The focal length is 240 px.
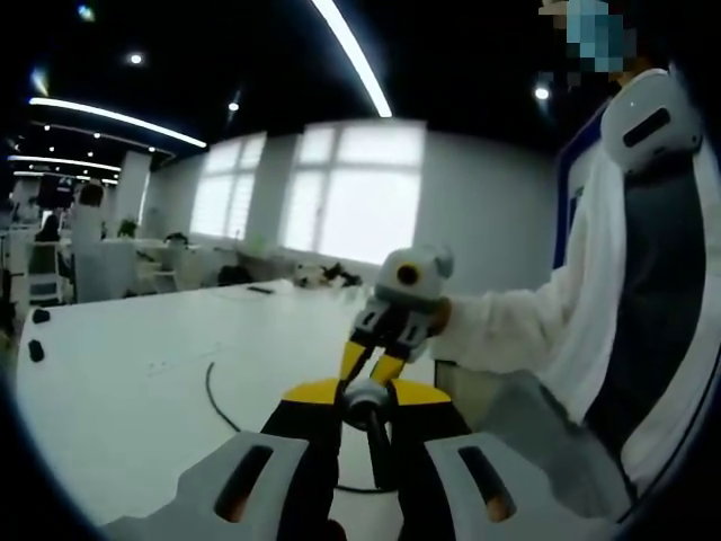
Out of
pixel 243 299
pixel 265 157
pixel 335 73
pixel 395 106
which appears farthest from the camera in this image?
pixel 265 157

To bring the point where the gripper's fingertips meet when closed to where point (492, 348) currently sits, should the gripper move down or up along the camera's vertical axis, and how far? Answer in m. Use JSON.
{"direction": "down", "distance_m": 0.058}

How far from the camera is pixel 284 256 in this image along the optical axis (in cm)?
264.8

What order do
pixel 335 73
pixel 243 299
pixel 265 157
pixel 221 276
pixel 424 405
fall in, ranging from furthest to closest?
pixel 265 157
pixel 335 73
pixel 221 276
pixel 243 299
pixel 424 405

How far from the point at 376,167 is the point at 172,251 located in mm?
2753

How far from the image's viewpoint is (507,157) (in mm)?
2139

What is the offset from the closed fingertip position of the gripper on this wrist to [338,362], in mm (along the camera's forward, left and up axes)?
(564, 81, -213)

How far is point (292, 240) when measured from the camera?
113.79 inches

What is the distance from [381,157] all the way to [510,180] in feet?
4.968

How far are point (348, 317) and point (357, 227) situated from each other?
1.671 metres

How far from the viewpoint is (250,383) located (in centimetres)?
46.8

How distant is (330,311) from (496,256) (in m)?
1.919

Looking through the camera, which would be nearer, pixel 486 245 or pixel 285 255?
pixel 486 245

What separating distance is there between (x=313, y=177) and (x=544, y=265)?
115.06 inches

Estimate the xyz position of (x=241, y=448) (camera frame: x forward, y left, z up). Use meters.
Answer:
(0.051, 0.037, -0.053)

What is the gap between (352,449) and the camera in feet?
1.110

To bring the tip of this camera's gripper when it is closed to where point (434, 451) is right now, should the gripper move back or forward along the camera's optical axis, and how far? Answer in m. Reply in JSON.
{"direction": "back", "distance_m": 0.061}

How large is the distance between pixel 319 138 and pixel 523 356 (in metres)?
3.201

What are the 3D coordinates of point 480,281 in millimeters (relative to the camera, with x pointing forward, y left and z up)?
(2315, -1223, -98)

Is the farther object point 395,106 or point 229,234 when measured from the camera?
point 229,234

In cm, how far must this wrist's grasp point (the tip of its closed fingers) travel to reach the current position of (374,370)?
10.2

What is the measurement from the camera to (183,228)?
3.555 metres

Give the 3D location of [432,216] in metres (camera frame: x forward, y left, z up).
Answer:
(2.432, -0.719, 0.585)

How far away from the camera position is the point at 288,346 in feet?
2.351

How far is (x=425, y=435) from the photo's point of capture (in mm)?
65

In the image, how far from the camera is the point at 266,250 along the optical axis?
2971mm
